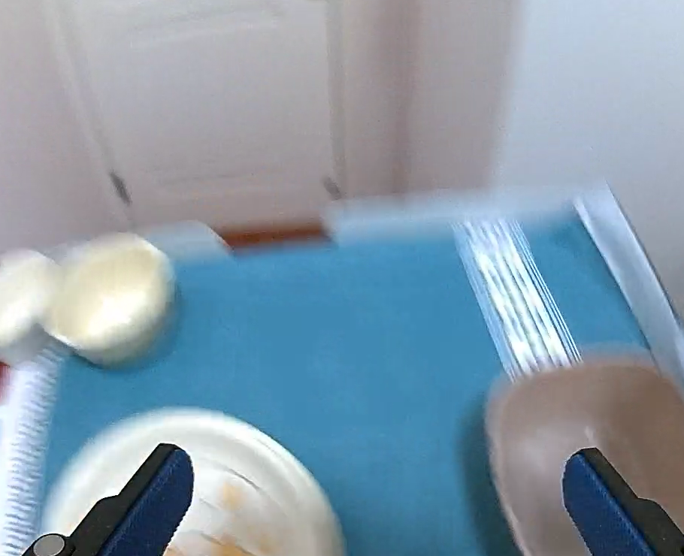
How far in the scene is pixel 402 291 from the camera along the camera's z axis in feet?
1.383

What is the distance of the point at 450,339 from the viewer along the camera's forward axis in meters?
0.383

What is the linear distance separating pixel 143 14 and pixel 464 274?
3.835ft

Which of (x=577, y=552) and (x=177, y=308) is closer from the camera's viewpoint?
(x=577, y=552)

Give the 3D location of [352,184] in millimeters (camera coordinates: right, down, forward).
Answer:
(29, -294, 1426)

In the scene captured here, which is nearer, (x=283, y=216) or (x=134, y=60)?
(x=134, y=60)

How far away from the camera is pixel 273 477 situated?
279 millimetres

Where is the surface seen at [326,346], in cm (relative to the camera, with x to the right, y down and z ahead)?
(-1.3, 5.7, 38.3)

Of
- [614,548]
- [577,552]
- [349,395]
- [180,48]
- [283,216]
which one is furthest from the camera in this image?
[283,216]

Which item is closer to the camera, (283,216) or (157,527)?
(157,527)

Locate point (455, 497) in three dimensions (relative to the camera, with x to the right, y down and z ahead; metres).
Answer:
(0.077, 0.149, 0.284)

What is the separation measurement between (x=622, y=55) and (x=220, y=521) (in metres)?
0.613

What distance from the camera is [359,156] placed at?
135.3cm

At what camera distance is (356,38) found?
1092 millimetres

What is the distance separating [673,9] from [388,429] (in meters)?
0.557

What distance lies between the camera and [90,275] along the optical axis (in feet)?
1.283

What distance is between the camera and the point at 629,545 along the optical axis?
66 mm

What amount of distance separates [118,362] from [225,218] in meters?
1.224

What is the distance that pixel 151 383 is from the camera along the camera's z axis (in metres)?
0.363

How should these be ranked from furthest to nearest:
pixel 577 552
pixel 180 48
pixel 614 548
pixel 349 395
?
1. pixel 180 48
2. pixel 349 395
3. pixel 577 552
4. pixel 614 548

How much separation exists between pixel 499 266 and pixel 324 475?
0.867 ft

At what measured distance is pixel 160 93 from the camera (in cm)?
121.5

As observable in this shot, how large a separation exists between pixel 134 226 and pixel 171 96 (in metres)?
0.542
